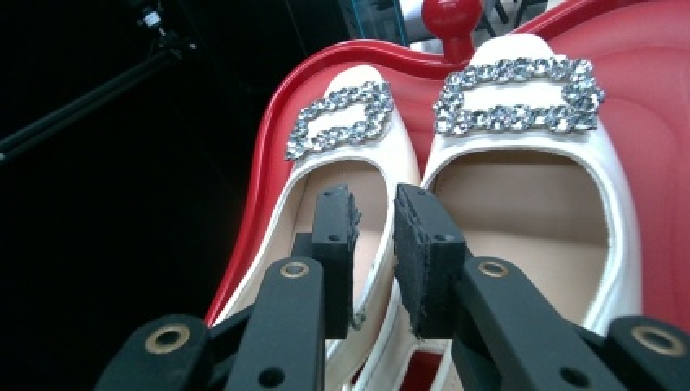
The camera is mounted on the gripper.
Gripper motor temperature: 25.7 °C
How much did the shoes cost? The photo can't tell me that.
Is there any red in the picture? Yes, there is.
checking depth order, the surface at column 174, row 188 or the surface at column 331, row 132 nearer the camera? The surface at column 331, row 132.
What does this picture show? A black two-fingered gripper reaches toward a pair of white shoes with sparkling rectangular buckles, resting on a glossy red surface with a raised rim.
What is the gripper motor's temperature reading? 25.7 °C
